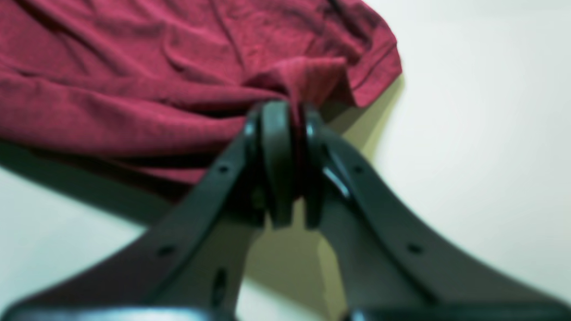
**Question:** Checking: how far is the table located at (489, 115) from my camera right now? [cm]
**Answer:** I'd estimate 19.2 cm.

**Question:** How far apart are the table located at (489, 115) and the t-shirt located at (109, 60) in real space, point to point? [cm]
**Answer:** The distance is about 25.0 cm.

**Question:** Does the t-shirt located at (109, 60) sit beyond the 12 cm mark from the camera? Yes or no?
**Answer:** yes

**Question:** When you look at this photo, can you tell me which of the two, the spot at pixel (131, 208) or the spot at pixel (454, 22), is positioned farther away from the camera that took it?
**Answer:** The spot at pixel (454, 22) is the farther one.

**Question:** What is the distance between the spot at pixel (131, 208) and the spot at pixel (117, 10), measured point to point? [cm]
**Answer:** It's about 13.8 cm.

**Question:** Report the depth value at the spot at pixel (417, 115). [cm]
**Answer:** 19.3 cm, roughly.

